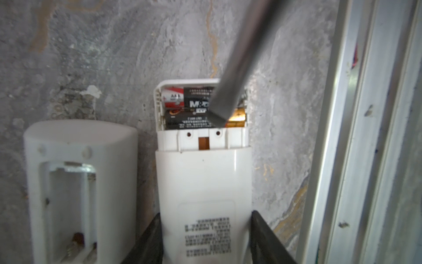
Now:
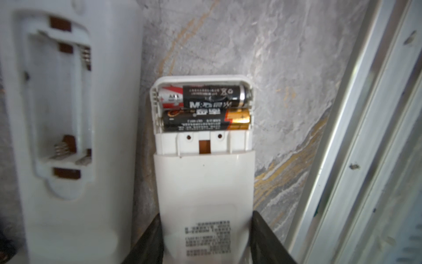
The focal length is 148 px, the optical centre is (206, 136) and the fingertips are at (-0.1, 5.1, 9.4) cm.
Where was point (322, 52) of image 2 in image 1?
[292, 133]
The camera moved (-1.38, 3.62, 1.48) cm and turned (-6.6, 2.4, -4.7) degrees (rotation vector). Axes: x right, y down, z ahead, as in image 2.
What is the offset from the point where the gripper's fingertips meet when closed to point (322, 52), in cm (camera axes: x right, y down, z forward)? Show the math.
In image 1: (292, 133)
Lens distortion: small
With the camera's turn undone = (292, 133) rotated by (6.6, -2.4, 4.7) degrees = (285, 123)
Shift in y = 123 − 52 = 71 px
Pixels from centre = 123 − 136 = -13 px
Depth = (focal length × move down − pixels from centre × move ahead) ÷ shift = (148 × 3.62 − (-13) × 1.48) ÷ 71 = (535.76 − (-19.24)) ÷ 71 = 555 ÷ 71 = 7.8 cm
Right of the camera ≈ 6.2 cm
Down from the camera ≈ -4.2 cm
From the fingertips = (right, down, depth) − fingertips = (6.2, -4.2, 7.8) − (-0.1, 5.1, 9.4) = (6.3, -9.3, -1.6) cm
Between the fingers? no
